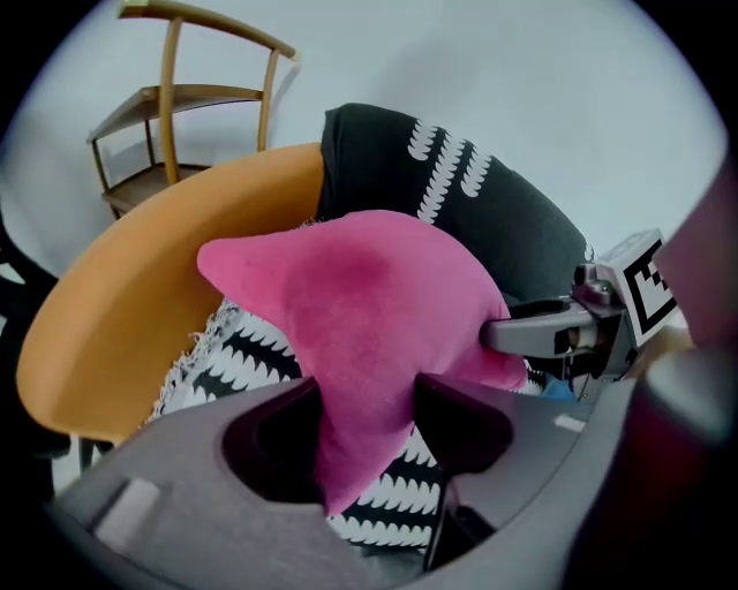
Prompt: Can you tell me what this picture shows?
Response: A gripper is holding a soft pink object with pointed ends above a rounded seat with black-and-white patterned fabric on it.

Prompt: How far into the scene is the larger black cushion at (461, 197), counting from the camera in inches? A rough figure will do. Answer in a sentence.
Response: The larger black cushion at (461, 197) sits 13 inches from the camera.

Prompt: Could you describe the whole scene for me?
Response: Grey gripper jaws in the foreground hold a plump pink item, and a second gripper with a black-and-white marker touches it from the right. Behind it are a curved orange-tan seat, a black cushion with white markings and some black-and-white patterned fabric. A wooden piece of furniture stands at the upper left against a pale wall.

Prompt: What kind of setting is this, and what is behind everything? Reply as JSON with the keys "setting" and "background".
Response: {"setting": "indoors, around a rounded orange-tan seat", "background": "a plain pale wall"}

